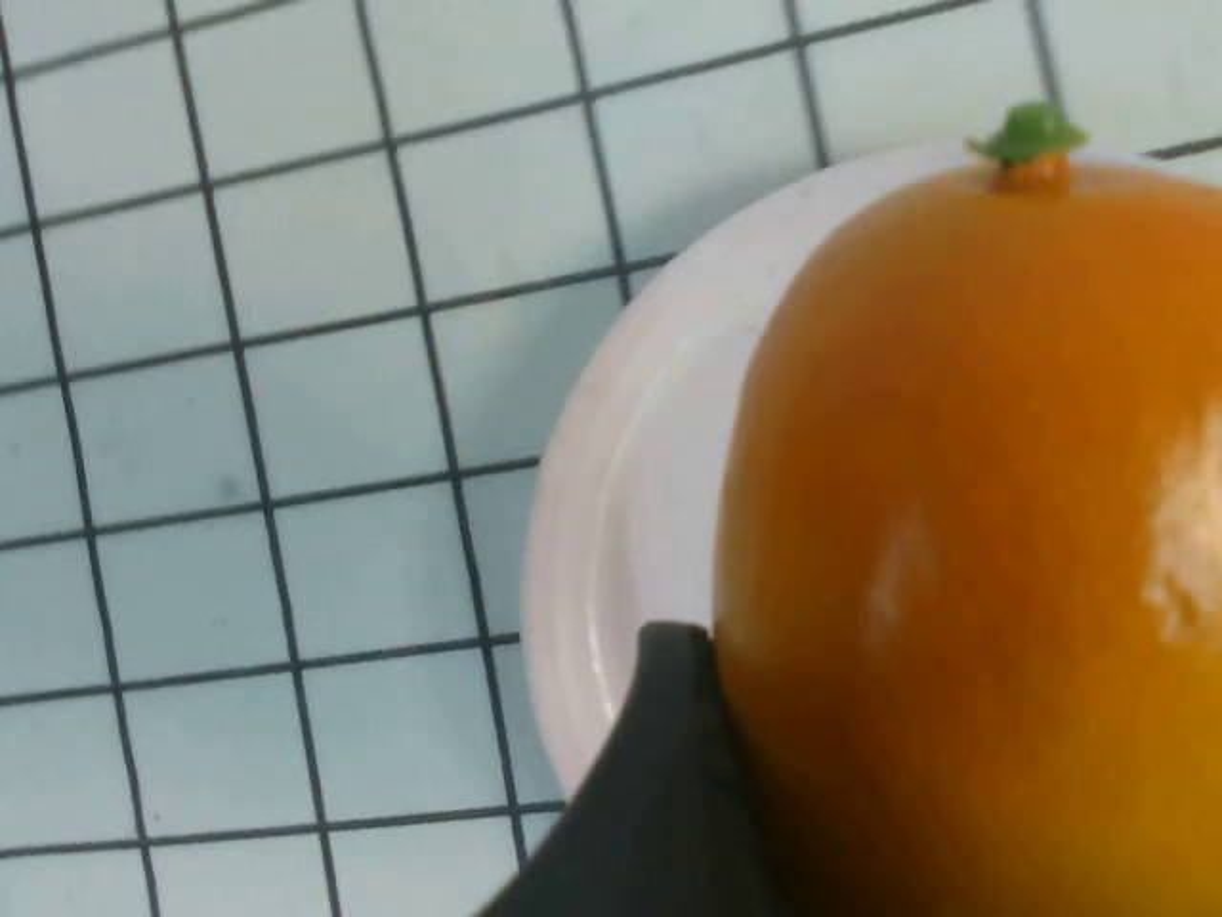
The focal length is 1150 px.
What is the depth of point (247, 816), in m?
0.283
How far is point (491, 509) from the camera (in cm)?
26.9
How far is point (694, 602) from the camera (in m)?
0.255
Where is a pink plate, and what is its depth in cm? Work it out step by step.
Pixel: (611, 480)
Edge pixels: (530, 695), (844, 163)
Apparent span = √((844 - 530)² + (695 - 163)²) = 618 px
True span ≈ 12.7 cm
Distance = focal length × true span / apparent span = 1150 × 12.7 / 618 = 23.6 cm
